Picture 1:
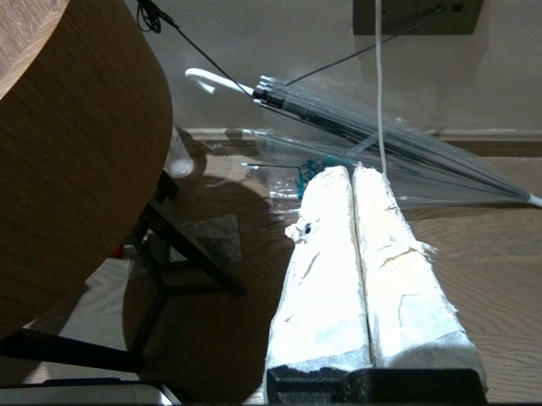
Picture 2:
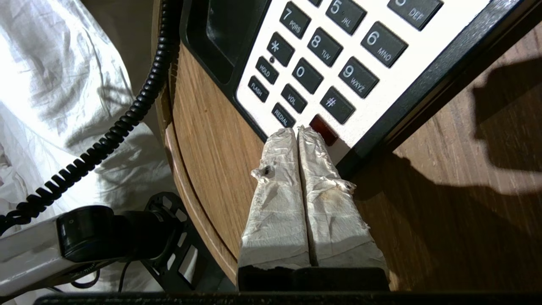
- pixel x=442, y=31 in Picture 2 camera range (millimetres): 87
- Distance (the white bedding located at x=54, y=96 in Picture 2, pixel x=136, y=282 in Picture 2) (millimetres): 396
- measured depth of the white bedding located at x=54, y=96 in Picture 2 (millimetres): 387
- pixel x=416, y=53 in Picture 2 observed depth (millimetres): 94
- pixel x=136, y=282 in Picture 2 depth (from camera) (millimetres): 570
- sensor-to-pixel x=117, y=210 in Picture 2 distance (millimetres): 547
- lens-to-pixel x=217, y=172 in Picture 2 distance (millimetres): 249
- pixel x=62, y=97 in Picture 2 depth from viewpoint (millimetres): 390
